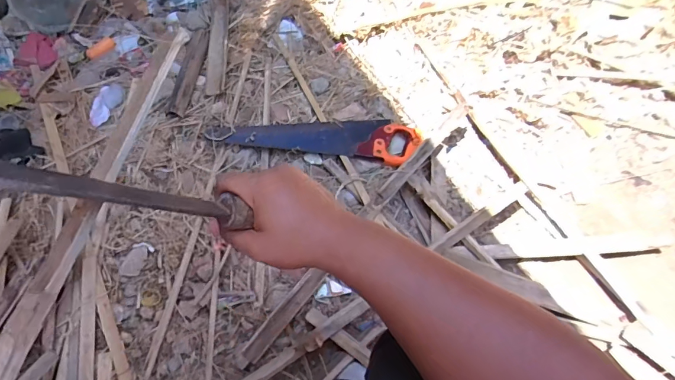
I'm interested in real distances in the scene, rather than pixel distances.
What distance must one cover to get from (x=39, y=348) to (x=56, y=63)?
729mm

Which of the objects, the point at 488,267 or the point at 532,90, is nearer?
the point at 488,267

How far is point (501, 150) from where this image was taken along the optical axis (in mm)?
1071

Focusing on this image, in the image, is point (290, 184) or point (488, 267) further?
point (488, 267)

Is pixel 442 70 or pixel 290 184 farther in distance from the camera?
pixel 442 70

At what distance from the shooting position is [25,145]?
2.894 ft

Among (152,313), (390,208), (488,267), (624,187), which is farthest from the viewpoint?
(624,187)

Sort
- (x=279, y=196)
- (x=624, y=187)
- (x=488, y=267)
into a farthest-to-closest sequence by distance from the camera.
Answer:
(x=624, y=187) > (x=488, y=267) > (x=279, y=196)

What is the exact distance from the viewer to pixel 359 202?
893 mm

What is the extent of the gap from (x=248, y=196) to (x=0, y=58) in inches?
42.81

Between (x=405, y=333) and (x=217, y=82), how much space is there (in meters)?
0.838

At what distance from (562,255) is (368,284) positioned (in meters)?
0.733

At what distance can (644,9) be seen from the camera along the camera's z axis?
143.8 cm

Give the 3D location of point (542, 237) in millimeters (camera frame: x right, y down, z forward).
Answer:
(439, 99, 949)

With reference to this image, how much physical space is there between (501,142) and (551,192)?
0.526 ft

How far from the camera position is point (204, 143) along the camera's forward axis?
3.044 feet

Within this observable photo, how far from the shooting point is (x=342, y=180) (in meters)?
0.907

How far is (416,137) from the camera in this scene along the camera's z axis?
97.3cm

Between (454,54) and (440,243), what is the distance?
1.968 ft

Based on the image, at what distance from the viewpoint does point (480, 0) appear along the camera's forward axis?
4.436ft

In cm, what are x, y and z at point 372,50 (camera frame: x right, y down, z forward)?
(9.3, -39.6, 113.9)

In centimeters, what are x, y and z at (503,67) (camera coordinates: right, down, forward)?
(44.0, -33.2, 113.2)

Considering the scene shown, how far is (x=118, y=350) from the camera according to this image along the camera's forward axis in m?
0.702
